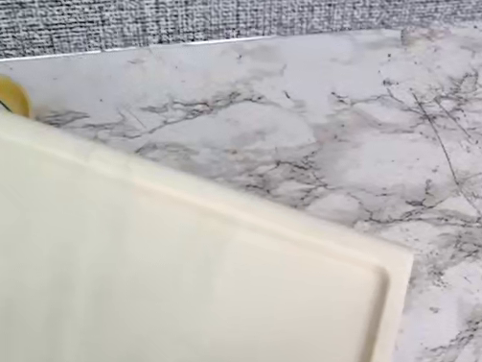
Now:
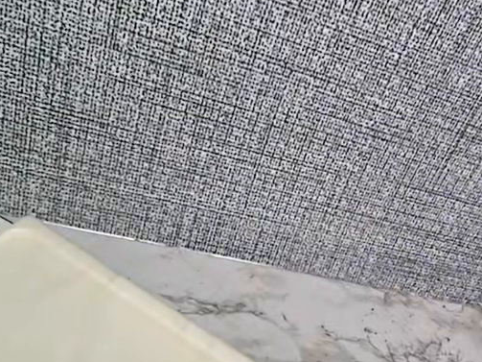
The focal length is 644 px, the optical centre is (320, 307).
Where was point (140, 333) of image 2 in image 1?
[37, 178]
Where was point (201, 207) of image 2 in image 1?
out of view
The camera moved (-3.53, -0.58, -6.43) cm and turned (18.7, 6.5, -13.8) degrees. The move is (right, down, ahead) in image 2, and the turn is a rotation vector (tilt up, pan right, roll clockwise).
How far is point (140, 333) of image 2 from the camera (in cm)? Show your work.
In image 1: (37, 178)
Lens distortion: small, but non-square pixels can throw off triangulation
Estimated depth ≈ 26.3 cm
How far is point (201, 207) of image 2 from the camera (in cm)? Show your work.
In image 1: out of view, so can't triangulate
Estimated depth ≈ 63.2 cm
